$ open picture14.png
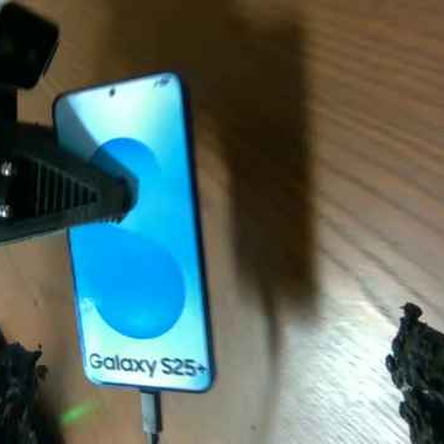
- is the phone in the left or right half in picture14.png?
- left
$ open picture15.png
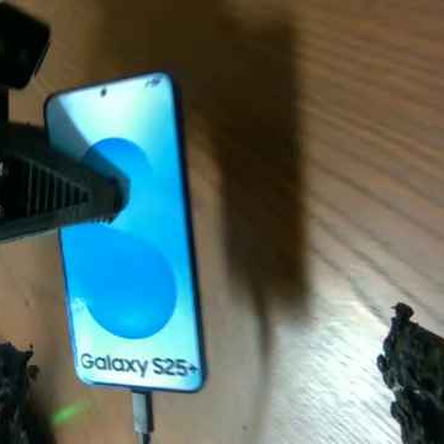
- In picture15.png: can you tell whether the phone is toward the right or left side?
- left
